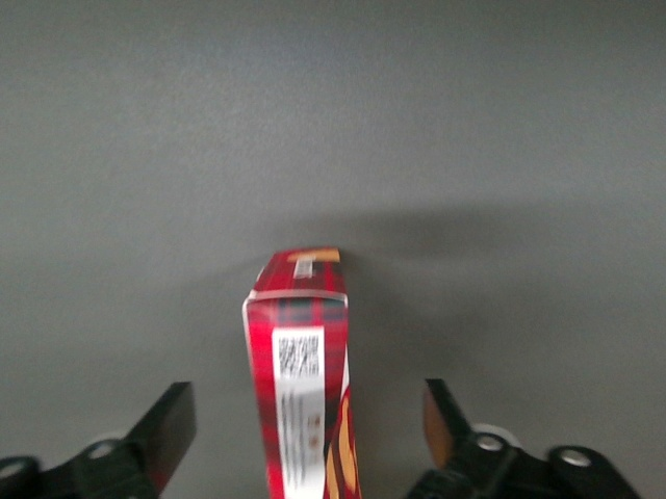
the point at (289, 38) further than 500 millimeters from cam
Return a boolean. False
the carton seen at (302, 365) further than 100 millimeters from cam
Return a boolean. True
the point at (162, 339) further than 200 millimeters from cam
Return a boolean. True
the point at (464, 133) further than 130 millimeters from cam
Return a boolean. True
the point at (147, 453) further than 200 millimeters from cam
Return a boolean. False
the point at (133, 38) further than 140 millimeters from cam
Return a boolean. True
